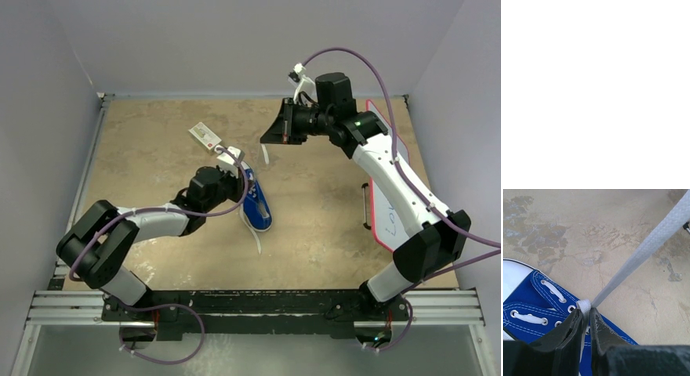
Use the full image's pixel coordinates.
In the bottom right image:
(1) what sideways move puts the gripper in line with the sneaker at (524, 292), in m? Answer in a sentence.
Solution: The lateral offset of the sneaker at (524, 292) from the gripper fingertips is 0.074 m to the left.
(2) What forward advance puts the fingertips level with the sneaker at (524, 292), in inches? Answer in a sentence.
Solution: In the pointing direction, the distance still to close between the jaws and the sneaker at (524, 292) is 1.7 in.
